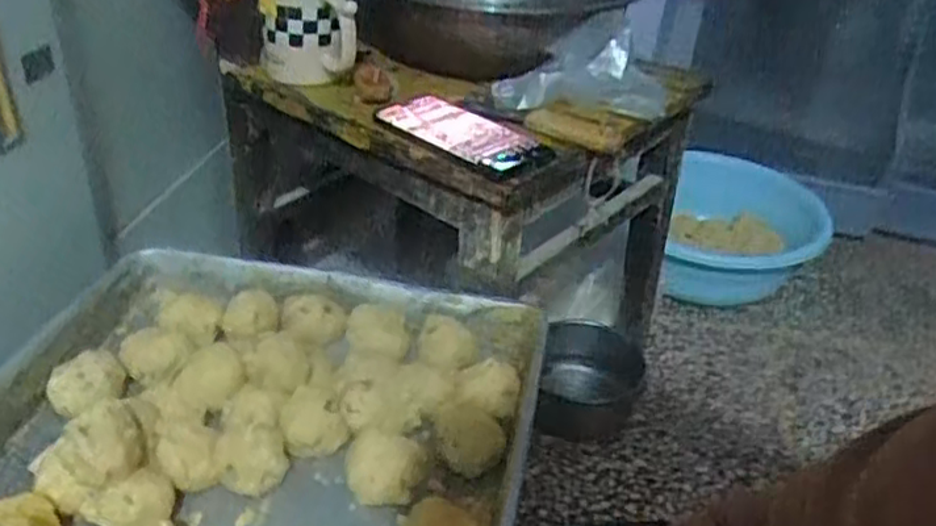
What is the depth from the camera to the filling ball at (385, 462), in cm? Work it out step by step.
Edge pixels: (345, 467), (425, 467)
Actual size across the view ≈ 5.8 cm
Size in the image = 425 - 345 = 80 px
Focal length ≈ 810 px
Depth = focal length * actual size / size in the image = 810 * 5.8 / 80 = 58.7 cm
